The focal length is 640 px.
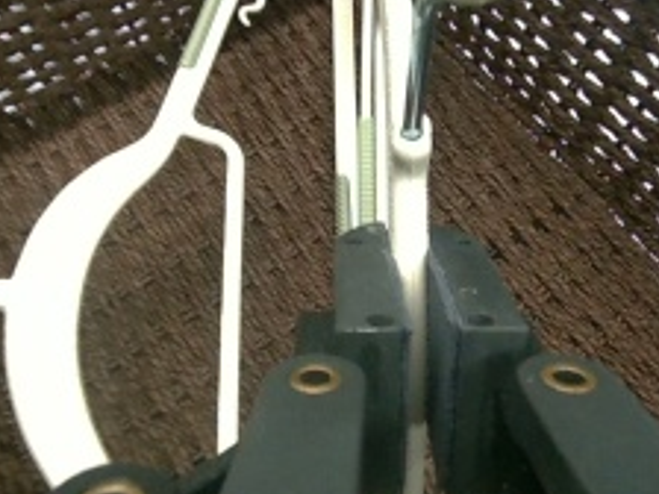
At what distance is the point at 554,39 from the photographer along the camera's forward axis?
25.3 centimetres

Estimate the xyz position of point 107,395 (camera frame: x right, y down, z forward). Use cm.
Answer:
(-8.6, 5.8, 25.2)

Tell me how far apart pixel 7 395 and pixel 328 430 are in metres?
0.220

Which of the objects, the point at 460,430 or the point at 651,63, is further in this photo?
the point at 651,63

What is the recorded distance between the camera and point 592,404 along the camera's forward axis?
0.215 ft

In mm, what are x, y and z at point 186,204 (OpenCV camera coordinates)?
(-63, -19, 286)

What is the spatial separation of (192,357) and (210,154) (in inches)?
3.72

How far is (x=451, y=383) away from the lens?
0.261 ft

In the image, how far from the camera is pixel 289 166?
0.948 ft

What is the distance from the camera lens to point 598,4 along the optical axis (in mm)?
224

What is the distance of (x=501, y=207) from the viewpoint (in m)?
0.271

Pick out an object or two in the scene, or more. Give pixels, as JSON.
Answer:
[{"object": "white hanger", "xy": [401, 195]}]

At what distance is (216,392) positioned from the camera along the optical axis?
0.822 ft

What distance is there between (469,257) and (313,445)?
4.6 centimetres

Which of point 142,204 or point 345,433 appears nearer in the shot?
point 345,433

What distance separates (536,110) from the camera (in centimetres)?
28.3

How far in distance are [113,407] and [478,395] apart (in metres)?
0.204

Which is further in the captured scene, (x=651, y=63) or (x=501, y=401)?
(x=651, y=63)
